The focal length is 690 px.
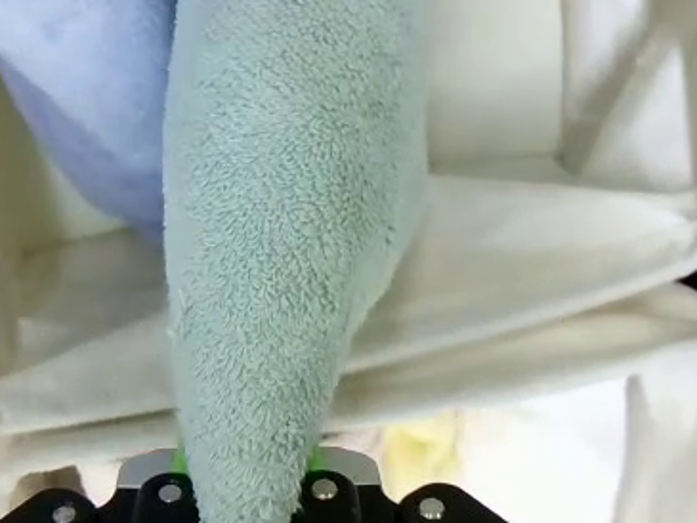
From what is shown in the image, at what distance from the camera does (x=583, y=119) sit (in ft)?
0.961

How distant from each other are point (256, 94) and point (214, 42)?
15 millimetres

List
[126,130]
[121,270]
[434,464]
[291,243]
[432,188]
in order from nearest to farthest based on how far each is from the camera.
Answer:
[291,243], [126,130], [432,188], [121,270], [434,464]

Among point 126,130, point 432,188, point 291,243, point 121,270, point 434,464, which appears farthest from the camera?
point 434,464

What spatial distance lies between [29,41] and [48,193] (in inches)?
5.01

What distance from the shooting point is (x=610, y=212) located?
230 mm

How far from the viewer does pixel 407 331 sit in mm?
207

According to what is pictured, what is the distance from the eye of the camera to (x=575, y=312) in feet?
0.706

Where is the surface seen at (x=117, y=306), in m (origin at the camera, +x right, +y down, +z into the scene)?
(-0.080, 0.016, 0.231)

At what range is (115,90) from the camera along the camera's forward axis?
0.190m

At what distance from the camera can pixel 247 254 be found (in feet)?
0.365

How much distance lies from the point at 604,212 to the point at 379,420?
4.14 inches

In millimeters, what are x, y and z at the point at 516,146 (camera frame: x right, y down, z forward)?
(77, -51, 307)

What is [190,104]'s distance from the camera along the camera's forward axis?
0.403 feet

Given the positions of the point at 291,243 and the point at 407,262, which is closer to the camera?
the point at 291,243

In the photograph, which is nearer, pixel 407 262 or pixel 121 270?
pixel 407 262

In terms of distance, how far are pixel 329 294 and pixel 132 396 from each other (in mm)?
104

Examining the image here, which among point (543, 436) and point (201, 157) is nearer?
point (201, 157)

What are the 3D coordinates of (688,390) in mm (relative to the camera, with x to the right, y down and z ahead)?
(145, 56, 267)

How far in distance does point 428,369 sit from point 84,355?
4.13 inches

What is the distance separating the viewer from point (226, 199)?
0.114 m

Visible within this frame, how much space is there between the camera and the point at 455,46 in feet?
0.936

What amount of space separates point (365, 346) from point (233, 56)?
0.107m
